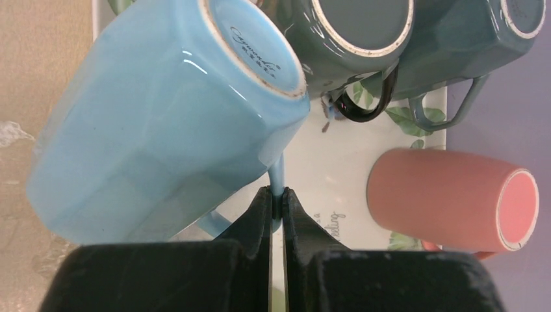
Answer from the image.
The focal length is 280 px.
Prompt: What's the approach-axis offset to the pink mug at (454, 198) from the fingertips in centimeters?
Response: approximately 3.2 cm

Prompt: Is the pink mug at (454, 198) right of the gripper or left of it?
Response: right

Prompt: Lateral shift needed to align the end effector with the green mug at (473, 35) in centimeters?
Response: 12.2 cm right

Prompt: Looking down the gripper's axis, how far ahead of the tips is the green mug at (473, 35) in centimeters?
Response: approximately 9.3 cm

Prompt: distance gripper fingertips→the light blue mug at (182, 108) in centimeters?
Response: approximately 8.2 cm

